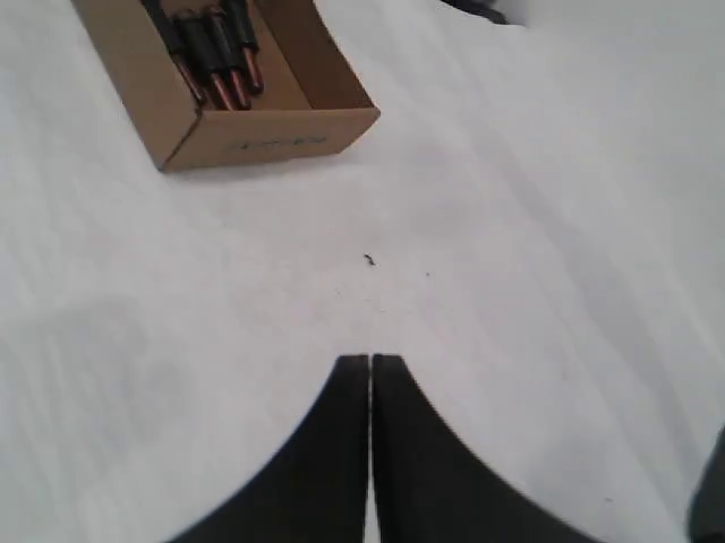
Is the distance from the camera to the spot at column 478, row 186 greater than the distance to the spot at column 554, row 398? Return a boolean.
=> true
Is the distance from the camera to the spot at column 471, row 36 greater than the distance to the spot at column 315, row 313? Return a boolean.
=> true
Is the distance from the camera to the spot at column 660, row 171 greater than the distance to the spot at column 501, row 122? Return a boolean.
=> true
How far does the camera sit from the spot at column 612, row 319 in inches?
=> ~22.5 in
